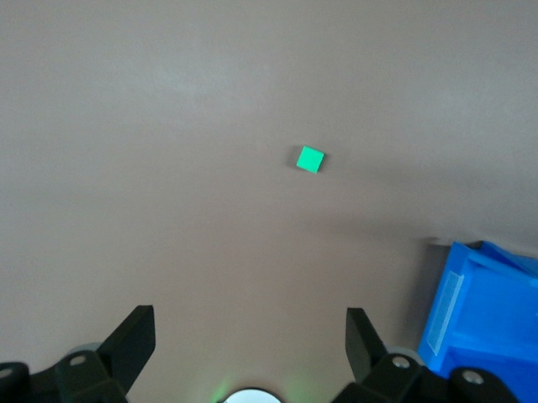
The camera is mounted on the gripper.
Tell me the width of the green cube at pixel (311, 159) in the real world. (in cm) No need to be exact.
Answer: 4 cm
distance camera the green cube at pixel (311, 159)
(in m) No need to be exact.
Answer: 0.55 m
